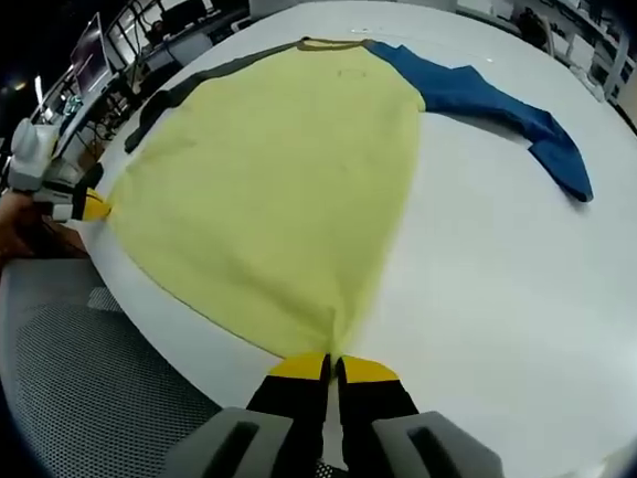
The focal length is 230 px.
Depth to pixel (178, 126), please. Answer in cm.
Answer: approx. 25.5cm
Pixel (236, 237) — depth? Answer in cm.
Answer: approx. 15.8cm
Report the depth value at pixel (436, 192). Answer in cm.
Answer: approx. 15.0cm
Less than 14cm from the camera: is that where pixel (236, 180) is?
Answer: no
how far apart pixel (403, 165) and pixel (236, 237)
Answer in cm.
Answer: approx. 13.4cm
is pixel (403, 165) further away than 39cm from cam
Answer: no
